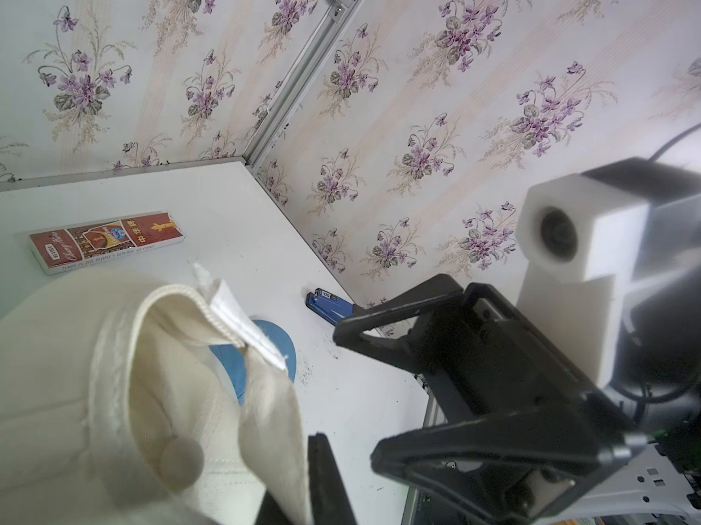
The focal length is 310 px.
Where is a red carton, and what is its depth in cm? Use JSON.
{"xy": [72, 248], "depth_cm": 38.9}
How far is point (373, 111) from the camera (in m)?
0.689
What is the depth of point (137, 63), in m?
0.437
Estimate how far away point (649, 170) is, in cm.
11.1
